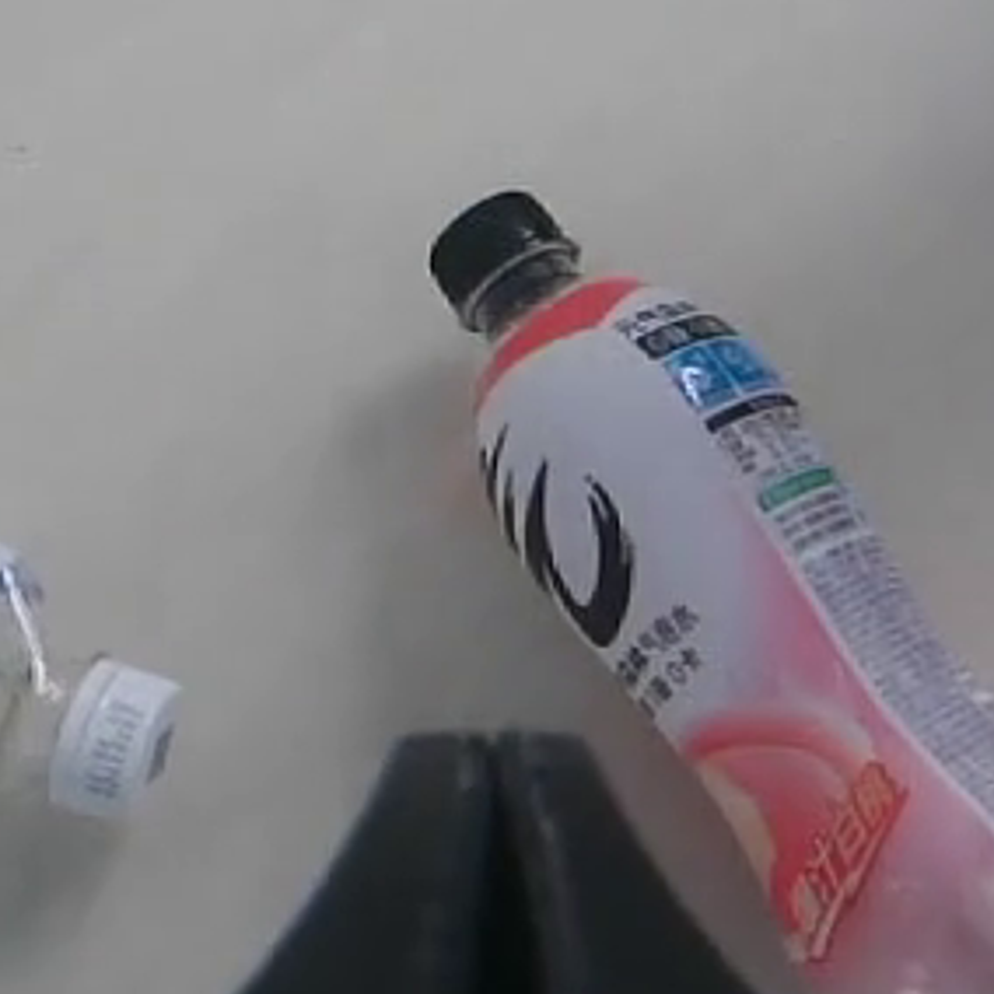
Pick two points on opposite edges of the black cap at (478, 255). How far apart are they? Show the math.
Physical span ≈ 2.9 cm
Edges: (436, 282), (546, 214)
Span in pixels = √((546 - 436)² + (282 - 214)²) = 129 px
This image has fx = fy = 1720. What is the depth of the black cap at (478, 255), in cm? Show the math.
Distance from the camera = focal length × physical span / span in pixels = 1720 × 2.9 / 129 = 38.7 cm
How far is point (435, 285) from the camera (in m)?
0.427
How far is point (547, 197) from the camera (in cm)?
43.6
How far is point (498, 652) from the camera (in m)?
0.389
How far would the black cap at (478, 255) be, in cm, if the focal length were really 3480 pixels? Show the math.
Distance from the camera = focal length × physical span / span in pixels = 3480 × 2.9 / 129 = 78.2 cm
